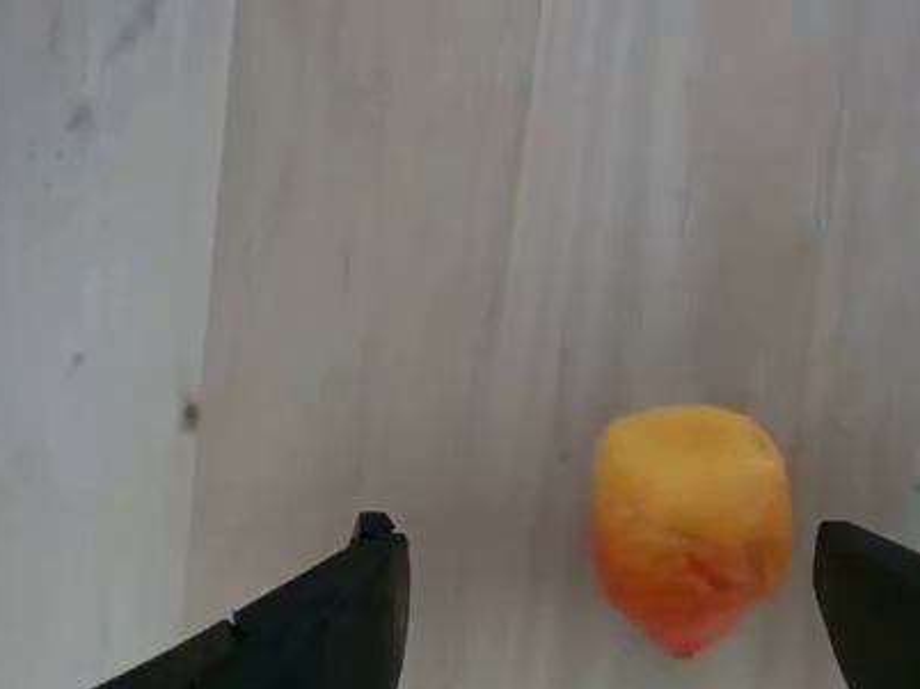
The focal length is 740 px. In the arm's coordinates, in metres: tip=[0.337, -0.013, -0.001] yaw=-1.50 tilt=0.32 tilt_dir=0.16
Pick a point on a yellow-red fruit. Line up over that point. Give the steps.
Yellow-red fruit: at (690, 500)
Spot straight below the gripper: (610, 548)
Gap right in the image ≈ 0.008 m
Gap up in the image ≈ 0.009 m
Image right, in the arm's axes = (cos(yaw), sin(yaw)) = (cos(-1.50), sin(-1.50)) = (0.071, -0.997)
Image up, in the arm's axes = (-sin(yaw), cos(yaw)) = (0.997, 0.071)
Move = gap right × image right + gap up × image up = 0.008 × (0.071, -0.997) + 0.009 × (0.997, 0.071) = (0.010, -0.007) m
New position = tip + move = (0.337, -0.013) + (0.010, -0.007) = (0.347, -0.020) m
Length of the move = √(0.010² + (-0.007)²) = 0.012 m
Lined up to begin with (within 0.02 m)? 0.012 < 0.02, so yes
